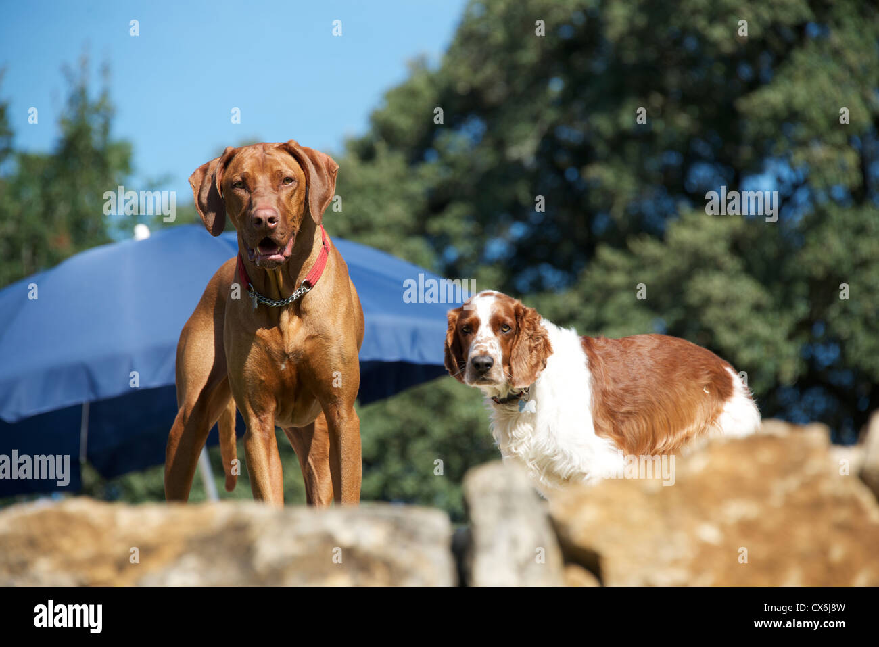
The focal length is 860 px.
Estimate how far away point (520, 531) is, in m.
2.496
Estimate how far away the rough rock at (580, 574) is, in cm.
254.5
